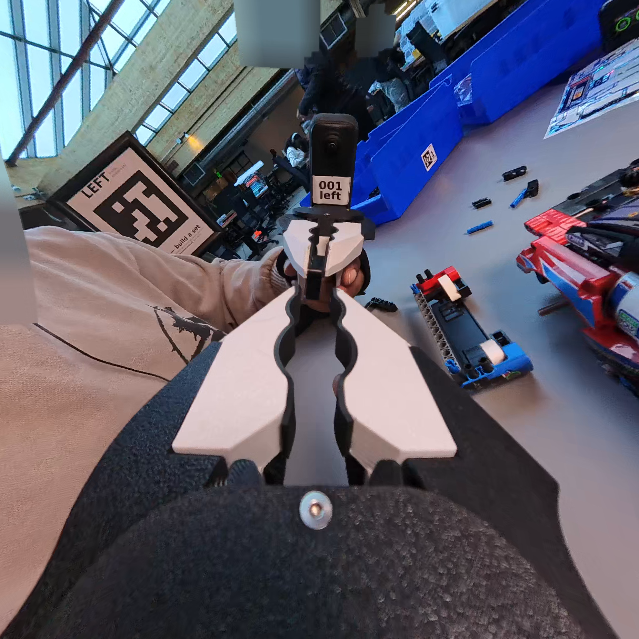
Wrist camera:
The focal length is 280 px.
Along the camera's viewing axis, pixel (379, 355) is 0.090 m out.
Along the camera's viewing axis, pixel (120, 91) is 4.297 m out.
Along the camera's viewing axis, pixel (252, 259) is 4.588 m out.
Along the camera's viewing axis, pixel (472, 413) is 0.072 m out.
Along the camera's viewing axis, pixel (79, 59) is 3.950 m out.
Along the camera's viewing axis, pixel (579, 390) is 0.145 m out.
